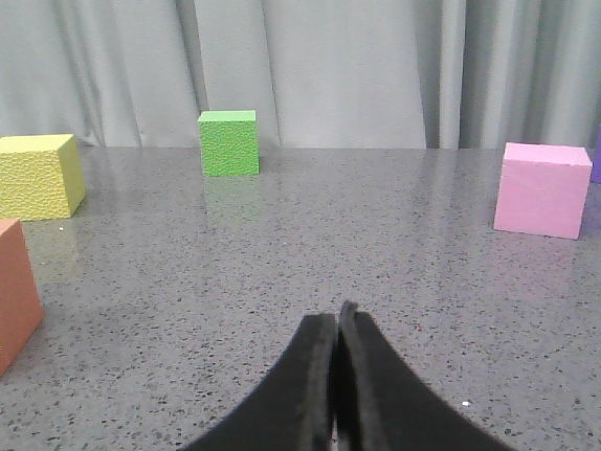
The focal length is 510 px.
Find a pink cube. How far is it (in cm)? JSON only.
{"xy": [542, 188], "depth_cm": 39.6}
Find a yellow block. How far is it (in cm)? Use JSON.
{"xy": [43, 187], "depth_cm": 43.4}
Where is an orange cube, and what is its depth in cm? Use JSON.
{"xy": [22, 313], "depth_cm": 27.6}
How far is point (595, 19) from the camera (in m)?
0.634
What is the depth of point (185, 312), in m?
0.305
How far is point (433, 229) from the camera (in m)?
0.426
